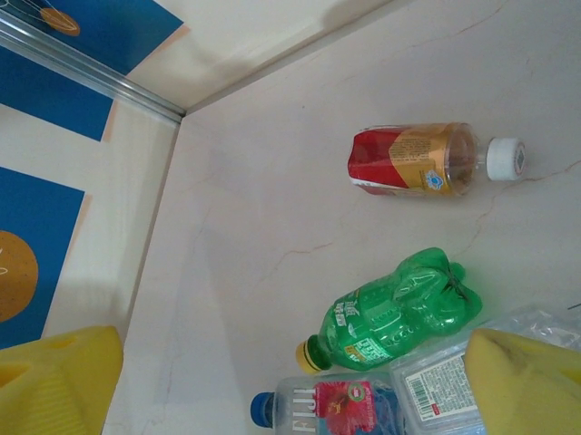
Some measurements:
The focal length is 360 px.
> Suppose the image is rotated so its right edge becomes the top edge. Would the yellow cap located at (310, 367) be above or below the white cap located at (505, 158)?
below
> Reading the image line by line, starting at the top like a page of text, which of the white cap located at (505, 158) or the yellow cap located at (310, 367) comes later?
the yellow cap
> If you rotated this photo by 180 degrees, would the yellow cap located at (310, 367) be the higher of the two, compared with the white cap located at (505, 158)?
yes
> If the arm picks up objects in order from the left of the image to the right, which does it grab first, the white cap located at (505, 158) or the yellow cap located at (310, 367)?
the yellow cap
